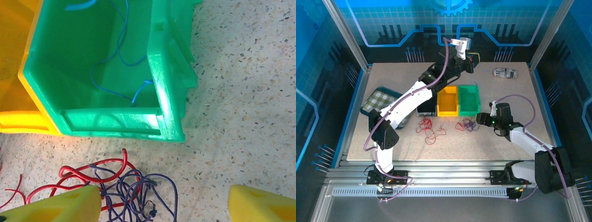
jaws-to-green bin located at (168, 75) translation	Right: 0 in, up: 2 in, forward: 2 in.
